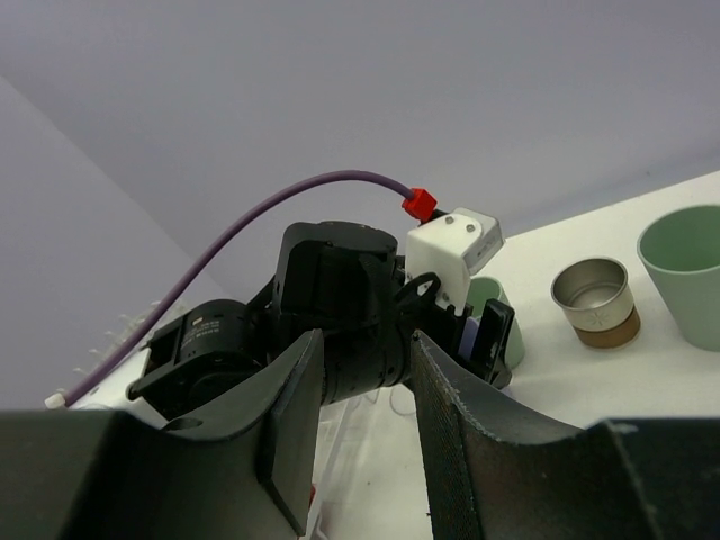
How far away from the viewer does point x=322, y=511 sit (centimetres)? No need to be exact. 56 cm
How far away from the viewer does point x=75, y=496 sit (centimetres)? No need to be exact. 3 cm
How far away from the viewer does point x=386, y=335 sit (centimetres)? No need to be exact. 29 cm
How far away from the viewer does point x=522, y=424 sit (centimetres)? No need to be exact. 7 cm
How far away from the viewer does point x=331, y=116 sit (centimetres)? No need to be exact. 71 cm
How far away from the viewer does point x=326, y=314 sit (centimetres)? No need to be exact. 27 cm
